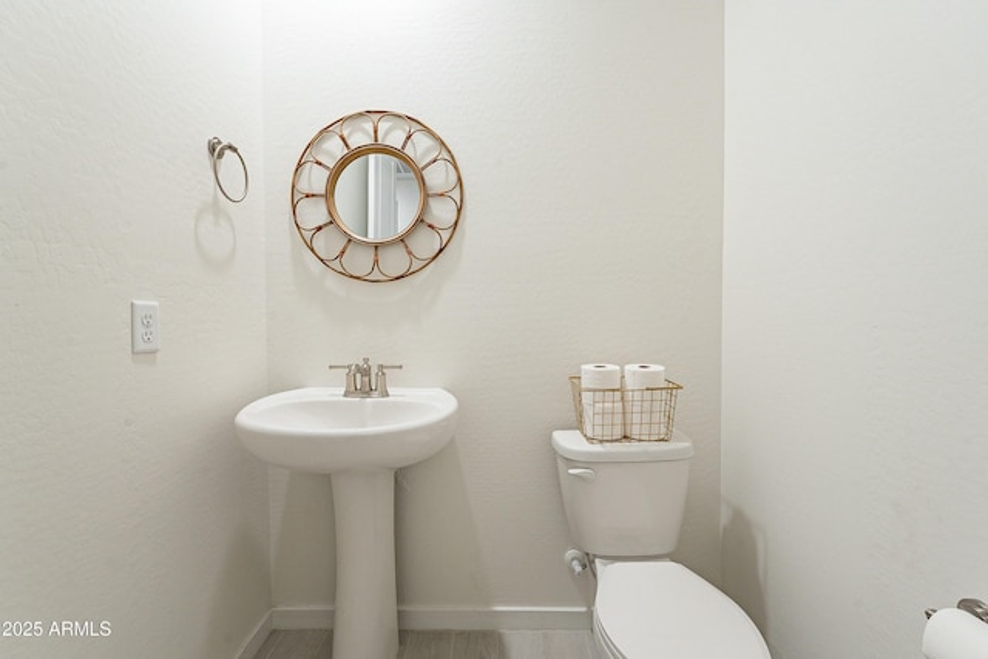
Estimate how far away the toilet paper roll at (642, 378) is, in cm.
130.2
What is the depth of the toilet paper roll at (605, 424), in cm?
131.6
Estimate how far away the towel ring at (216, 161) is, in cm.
124.3
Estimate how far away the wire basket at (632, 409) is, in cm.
131.4
